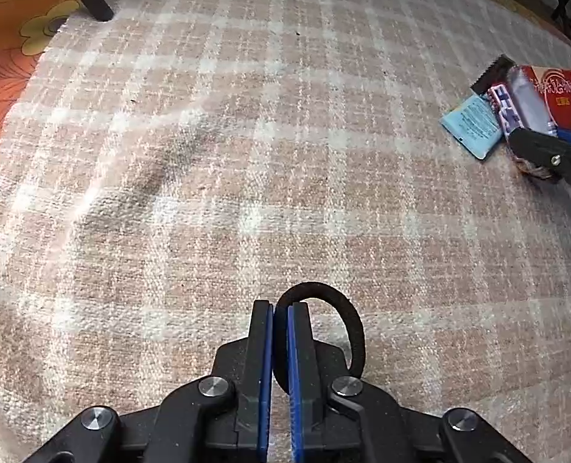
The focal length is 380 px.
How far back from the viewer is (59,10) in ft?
0.686

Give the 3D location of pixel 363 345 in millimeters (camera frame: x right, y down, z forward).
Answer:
(27, 39, 123)

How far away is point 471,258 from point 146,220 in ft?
0.510

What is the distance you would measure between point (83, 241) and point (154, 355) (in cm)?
5.4

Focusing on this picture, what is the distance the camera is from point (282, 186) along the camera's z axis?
0.554 ft

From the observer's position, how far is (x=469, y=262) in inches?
6.81

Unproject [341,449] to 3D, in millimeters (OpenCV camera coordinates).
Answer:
(11, 42, 63)

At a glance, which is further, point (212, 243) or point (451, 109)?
point (451, 109)

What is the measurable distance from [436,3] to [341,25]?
14.2 cm

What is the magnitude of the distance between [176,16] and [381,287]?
206mm

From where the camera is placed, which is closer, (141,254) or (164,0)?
(141,254)

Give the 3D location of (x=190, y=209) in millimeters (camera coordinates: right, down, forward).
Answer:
(-40, -9, 155)

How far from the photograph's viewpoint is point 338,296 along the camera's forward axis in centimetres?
12.5

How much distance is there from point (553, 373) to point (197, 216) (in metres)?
0.203

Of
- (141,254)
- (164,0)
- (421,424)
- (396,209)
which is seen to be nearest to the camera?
(421,424)

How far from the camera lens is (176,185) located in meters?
0.159

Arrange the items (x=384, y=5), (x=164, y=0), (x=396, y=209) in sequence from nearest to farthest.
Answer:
1. (x=396, y=209)
2. (x=164, y=0)
3. (x=384, y=5)

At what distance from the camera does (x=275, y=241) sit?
15.7 cm

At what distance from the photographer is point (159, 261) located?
14.3 centimetres

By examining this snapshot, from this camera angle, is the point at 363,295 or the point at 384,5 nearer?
the point at 363,295

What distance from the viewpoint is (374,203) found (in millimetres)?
175

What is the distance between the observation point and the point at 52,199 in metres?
0.142
